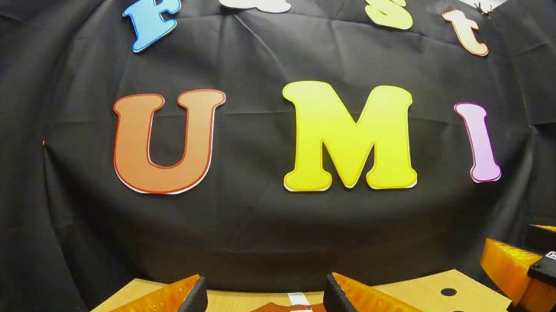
Find the distance between the point at (x=398, y=192) and the white neck label at (x=299, y=300). Between the point at (x=398, y=192) and the white neck label at (x=299, y=300), the distance is 0.411 m.
How far away from the viewer does the wooden table at (x=431, y=288) sit? Along the camera's viewing axis, the wooden table at (x=431, y=288) is 0.502 m out.
Estimate how far from the lens the white neck label at (x=299, y=300) is. The camera is separated from the white neck label at (x=299, y=300) by 0.542 m.
Camera-to-point at (x=87, y=248) range? In camera coordinates, the point at (x=87, y=248) has a depth of 0.527 m.
Determine the distance from the point at (x=176, y=79) to the wooden table at (x=431, y=288). Going straight from the point at (x=176, y=79) to the wooden table at (x=431, y=288) covers 0.976 m.
